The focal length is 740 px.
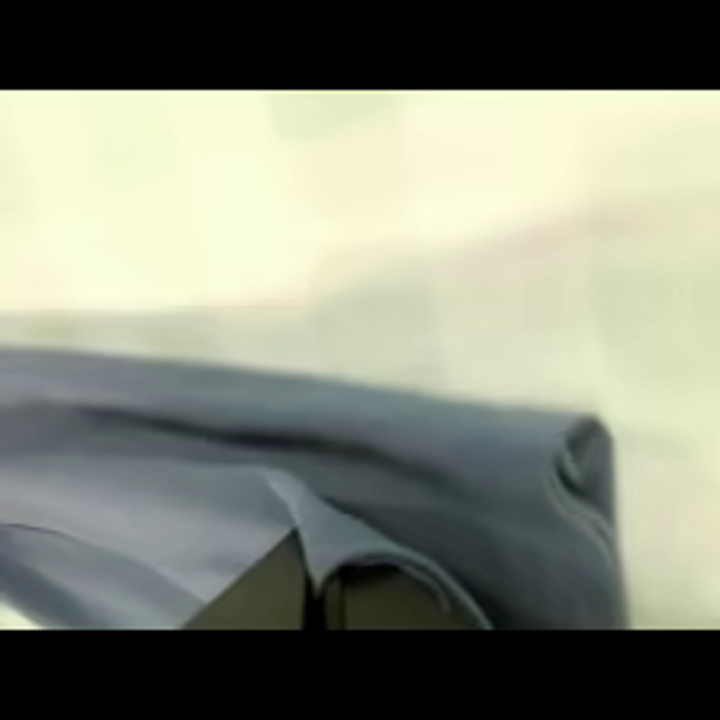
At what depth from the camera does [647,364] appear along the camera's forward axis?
0.163 metres

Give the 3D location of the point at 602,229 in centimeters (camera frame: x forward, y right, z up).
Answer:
(15.8, 6.2, 3.6)

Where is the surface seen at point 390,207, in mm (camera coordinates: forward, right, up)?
(188, 20, 49)

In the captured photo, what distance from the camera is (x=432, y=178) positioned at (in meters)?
0.178

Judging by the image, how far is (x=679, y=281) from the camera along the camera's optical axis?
15.2cm

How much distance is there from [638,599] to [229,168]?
0.530 feet

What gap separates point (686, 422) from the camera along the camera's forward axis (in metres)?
0.163

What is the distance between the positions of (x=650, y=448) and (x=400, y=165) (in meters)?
0.090

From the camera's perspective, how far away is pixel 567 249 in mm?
164

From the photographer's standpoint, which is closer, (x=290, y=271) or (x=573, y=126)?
(x=573, y=126)

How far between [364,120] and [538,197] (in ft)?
0.159

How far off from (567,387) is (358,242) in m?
0.066

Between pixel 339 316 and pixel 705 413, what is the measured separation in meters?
0.097

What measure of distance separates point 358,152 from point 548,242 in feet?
0.178

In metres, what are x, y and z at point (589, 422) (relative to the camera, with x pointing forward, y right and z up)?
(0.175, 0.066, -0.005)

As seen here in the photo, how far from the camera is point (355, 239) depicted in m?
0.198

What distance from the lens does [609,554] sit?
0.183 meters

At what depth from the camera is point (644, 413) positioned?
0.168 m

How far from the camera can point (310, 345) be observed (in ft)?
0.723
